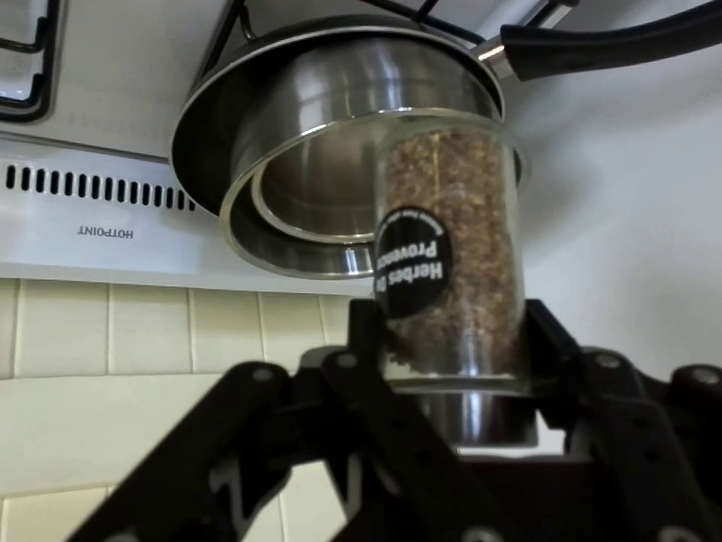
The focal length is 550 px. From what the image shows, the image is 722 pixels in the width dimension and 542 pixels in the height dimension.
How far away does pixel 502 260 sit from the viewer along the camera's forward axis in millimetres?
153

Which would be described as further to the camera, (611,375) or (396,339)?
(396,339)

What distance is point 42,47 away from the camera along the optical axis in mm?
401

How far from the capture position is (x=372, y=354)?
0.434 feet

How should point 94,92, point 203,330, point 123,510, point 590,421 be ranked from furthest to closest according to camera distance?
point 203,330
point 94,92
point 590,421
point 123,510

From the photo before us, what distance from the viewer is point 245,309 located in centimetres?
65.7

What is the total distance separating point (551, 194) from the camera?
0.564m

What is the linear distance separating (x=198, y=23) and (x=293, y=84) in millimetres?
127

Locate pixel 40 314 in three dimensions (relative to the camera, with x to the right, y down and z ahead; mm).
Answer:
(-316, 43, 534)

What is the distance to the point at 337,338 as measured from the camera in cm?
70.9

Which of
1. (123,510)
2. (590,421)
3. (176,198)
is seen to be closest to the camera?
(123,510)

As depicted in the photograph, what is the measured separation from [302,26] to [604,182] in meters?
0.318

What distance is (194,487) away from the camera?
8.5 centimetres

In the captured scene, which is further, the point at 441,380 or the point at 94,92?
the point at 94,92

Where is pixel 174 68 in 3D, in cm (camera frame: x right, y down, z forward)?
(-15.1, -16.5, 44.3)

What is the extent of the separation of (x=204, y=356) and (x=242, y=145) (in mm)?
330

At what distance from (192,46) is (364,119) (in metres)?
0.198

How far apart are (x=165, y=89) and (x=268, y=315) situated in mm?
298

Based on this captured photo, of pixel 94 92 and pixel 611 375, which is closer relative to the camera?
pixel 611 375

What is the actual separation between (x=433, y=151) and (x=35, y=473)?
1.576ft

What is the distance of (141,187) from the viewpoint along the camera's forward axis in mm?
520

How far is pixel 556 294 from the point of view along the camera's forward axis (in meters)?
0.560

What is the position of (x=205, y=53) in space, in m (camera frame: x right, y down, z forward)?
(-0.124, -0.173, 0.436)
